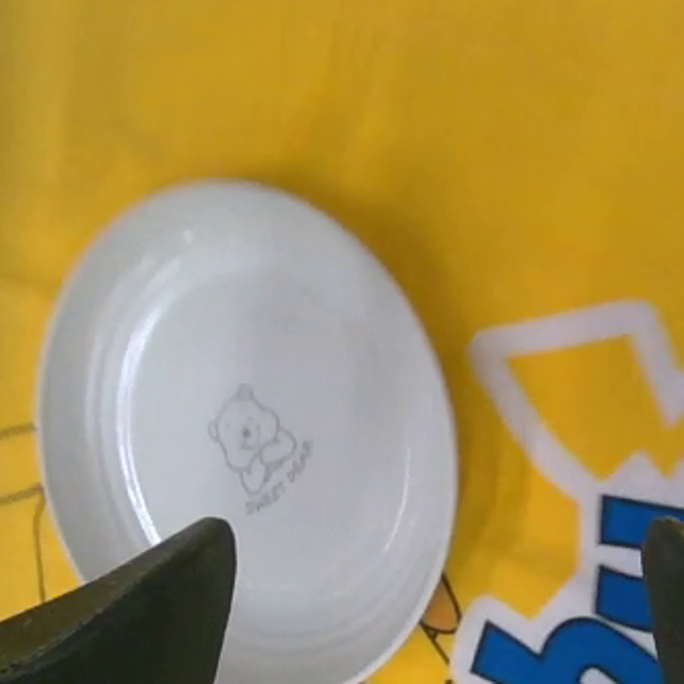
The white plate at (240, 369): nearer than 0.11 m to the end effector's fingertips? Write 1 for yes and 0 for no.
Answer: 0
